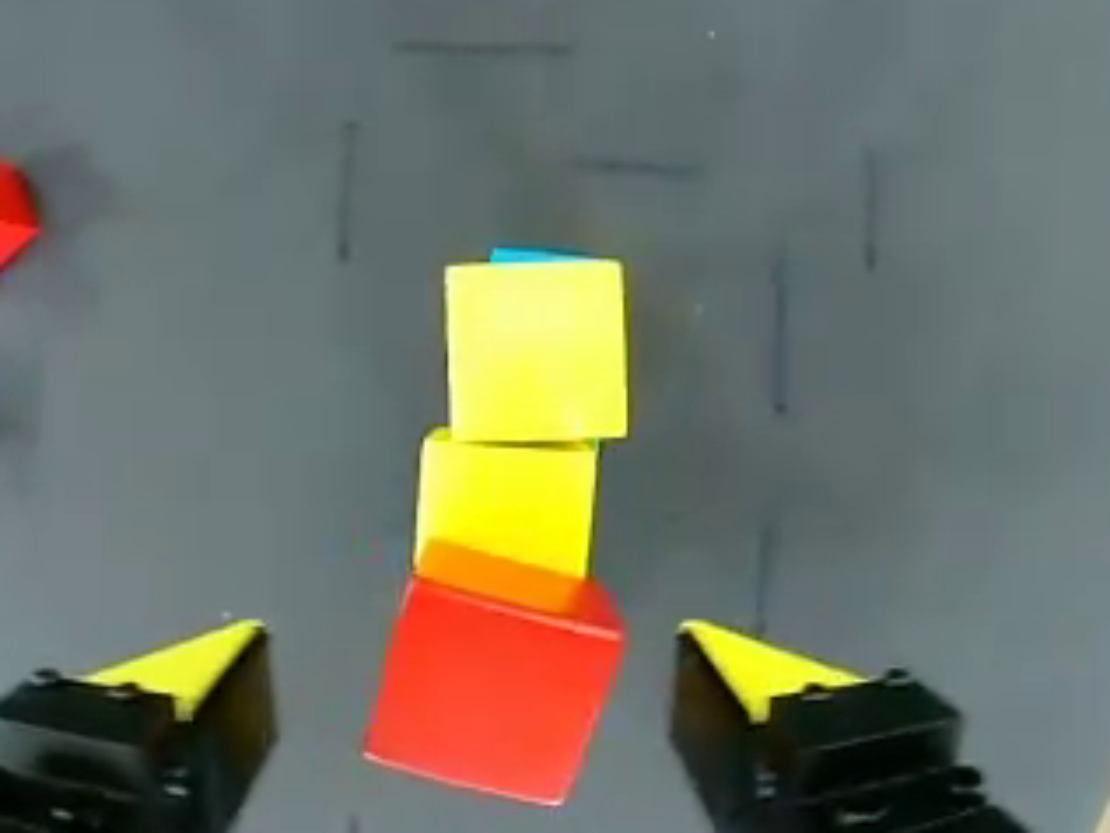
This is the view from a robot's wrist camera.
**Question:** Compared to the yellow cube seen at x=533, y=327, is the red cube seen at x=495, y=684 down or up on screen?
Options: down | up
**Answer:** down

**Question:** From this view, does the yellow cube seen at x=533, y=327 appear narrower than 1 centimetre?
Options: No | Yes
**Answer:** No

